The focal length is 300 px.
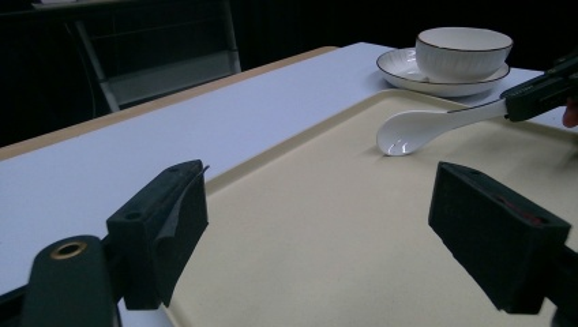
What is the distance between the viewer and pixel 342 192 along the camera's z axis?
0.261 metres

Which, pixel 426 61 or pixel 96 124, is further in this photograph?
pixel 96 124

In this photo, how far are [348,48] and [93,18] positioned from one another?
129.8 cm

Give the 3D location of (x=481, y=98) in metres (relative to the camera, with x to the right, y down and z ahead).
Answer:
(0.262, -0.089, 0.400)

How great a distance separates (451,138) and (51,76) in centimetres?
166.3

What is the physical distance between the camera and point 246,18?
1701mm

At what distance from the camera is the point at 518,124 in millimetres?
322

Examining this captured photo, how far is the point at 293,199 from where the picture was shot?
0.257 m

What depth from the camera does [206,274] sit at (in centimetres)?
19.9

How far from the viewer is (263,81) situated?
0.510m

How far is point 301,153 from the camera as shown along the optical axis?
0.315 metres

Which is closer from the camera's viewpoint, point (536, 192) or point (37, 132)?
point (536, 192)

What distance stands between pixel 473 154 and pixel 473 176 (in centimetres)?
24.7

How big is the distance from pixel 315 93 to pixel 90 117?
1481 mm

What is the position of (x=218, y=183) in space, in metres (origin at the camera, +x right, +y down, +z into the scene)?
(-0.065, 0.018, 0.272)

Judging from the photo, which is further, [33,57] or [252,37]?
[252,37]

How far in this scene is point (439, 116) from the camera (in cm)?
27.9

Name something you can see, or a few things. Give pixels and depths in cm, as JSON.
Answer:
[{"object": "white bowl", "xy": [464, 51], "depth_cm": 35.0}, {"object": "white ceramic spoon", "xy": [416, 130], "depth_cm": 29.6}, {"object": "plate", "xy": [400, 64], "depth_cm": 47.3}]
